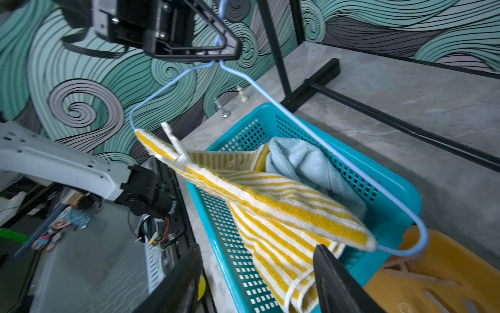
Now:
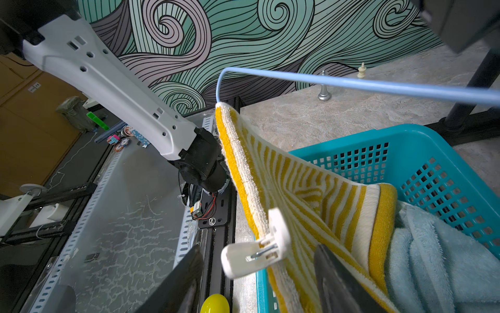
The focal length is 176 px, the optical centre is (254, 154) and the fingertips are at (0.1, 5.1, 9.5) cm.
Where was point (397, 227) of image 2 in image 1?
[268, 153]
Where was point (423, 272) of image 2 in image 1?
[277, 162]
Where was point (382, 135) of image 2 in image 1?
[250, 116]
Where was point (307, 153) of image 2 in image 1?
[215, 145]
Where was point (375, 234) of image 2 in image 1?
[258, 161]
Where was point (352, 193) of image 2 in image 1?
[248, 153]
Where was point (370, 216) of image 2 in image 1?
[257, 157]
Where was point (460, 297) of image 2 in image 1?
[293, 162]
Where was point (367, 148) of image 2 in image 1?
[247, 126]
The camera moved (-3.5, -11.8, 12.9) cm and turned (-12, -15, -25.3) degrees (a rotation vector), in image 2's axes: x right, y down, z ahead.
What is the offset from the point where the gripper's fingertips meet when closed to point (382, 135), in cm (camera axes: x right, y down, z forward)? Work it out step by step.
Same point in image 1: (250, 116)
Lens distortion: small
Without the rotation = (250, 116) rotated by (12, 15, 25.3) degrees = (325, 86)
Parallax in x = 325 - 382 = -57 px
Pixels from centre = 325 - 254 = 71 px
Depth = (focal length * move right - pixels from centre * move ahead) / parallax = (176 * (-3.5) - 71 * 12.9) / (-57) = (-616 - 915.9) / (-57) = -1531.9 / (-57) = 26.9 cm
Right of the camera ≈ 19.6 cm
Down from the camera ≈ -2.7 cm
From the fingertips = (right, down, depth) - fingertips = (19.6, -2.7, 26.9) - (0.1, 5.1, 9.5) = (19.5, -7.8, 17.4) cm
Between the fingers? no
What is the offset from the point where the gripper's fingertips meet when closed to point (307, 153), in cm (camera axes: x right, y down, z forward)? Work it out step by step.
Same point in image 1: (215, 145)
Lens distortion: small
Without the rotation = (215, 145) rotated by (12, 15, 25.3) degrees = (276, 102)
Parallax in y = 102 - 153 = -51 px
Pixels from centre = 102 - 154 = -52 px
Depth = (focal length * move down - pixels from centre * move ahead) / parallax = (176 * (-11.8) - (-52) * 12.9) / (-51) = (-2076.8 - (-670.8)) / (-51) = -1406 / (-51) = 27.6 cm
Right of the camera = (x - centre x) * depth / focal length = (307 - 254) * 27.6 / 176 = 8.3 cm
Down from the camera = (y - centre y) * depth / focal length = (153 - 154) * 27.6 / 176 = -0.2 cm
From the fingertips = (right, down, depth) - fingertips = (8.3, -0.2, 27.6) - (0.1, 5.1, 9.5) = (8.2, -5.3, 18.1) cm
Between the fingers? no
